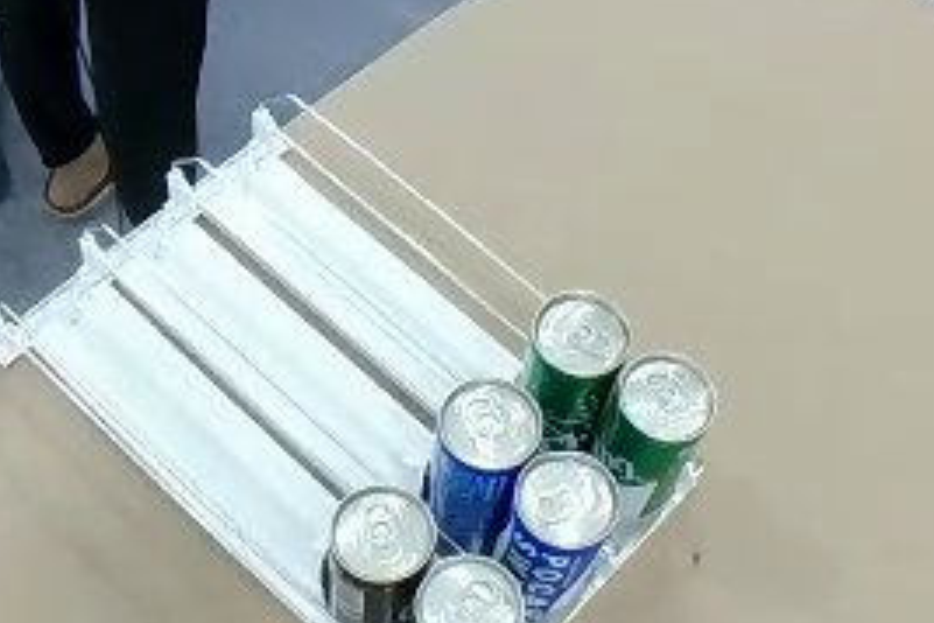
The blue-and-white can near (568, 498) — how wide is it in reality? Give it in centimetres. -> 4.3 centimetres
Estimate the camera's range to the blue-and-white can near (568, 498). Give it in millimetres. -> 602 millimetres
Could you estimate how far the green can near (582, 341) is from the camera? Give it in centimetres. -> 64.1 centimetres
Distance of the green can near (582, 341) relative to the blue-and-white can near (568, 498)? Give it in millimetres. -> 90 millimetres
